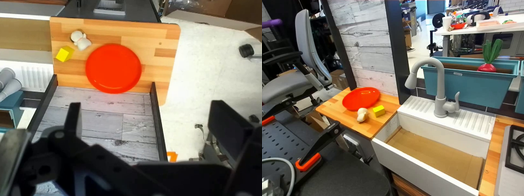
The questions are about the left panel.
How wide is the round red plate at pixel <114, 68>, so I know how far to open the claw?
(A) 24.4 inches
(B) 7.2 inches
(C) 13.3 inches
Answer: (B) 7.2 inches
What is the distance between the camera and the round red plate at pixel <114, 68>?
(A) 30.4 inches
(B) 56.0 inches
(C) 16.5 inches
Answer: (A) 30.4 inches
